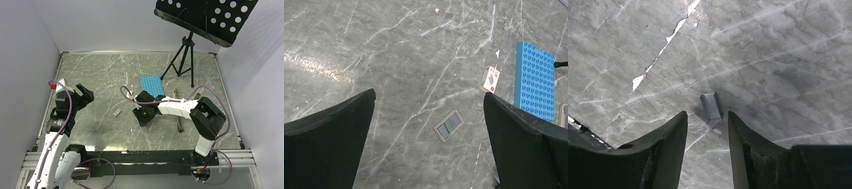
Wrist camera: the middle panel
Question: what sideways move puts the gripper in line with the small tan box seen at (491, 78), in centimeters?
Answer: Something like 12 centimeters to the right.

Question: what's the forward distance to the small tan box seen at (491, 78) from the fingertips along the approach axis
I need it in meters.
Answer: 0.17 meters more.

